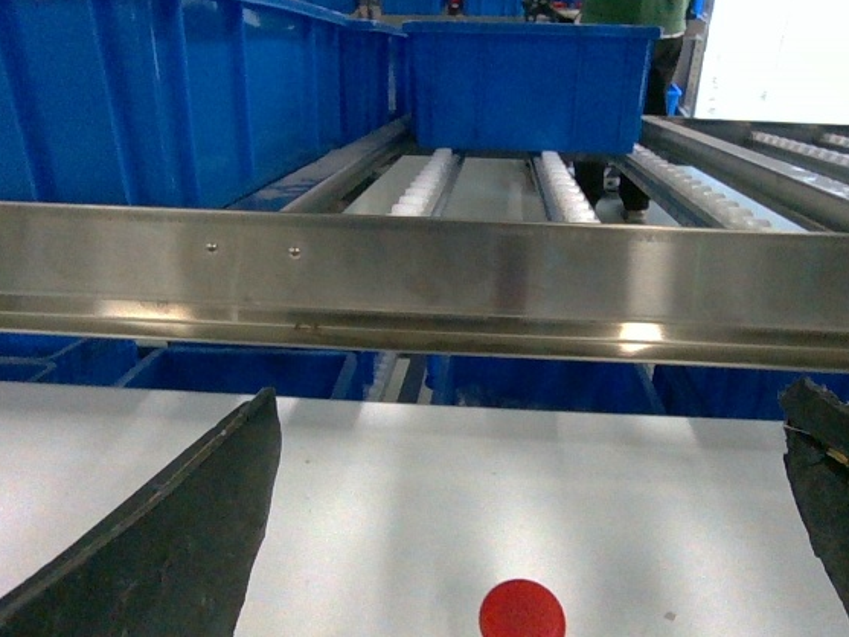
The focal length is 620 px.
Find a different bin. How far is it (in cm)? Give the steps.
Position in the image: (483, 96)
Edge pixels: (410, 85), (644, 90)
Apparent span = √((644 - 410)² + (90 - 85)²) = 234 px
Actual span ≈ 32.7 cm
Distance from the camera = focal length × actual span / apparent span = 620 × 32.7 / 234 = 86.6 cm
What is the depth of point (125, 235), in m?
0.410
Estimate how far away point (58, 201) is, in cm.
42.6
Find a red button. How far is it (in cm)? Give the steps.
Position in the image: (517, 607)
Edge pixels: (482, 608), (561, 608)
Apparent span = 561 - 482 = 79 px
Actual span ≈ 3.6 cm
Distance from the camera = focal length × actual span / apparent span = 620 × 3.6 / 79 = 28.3 cm
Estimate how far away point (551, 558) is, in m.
0.384
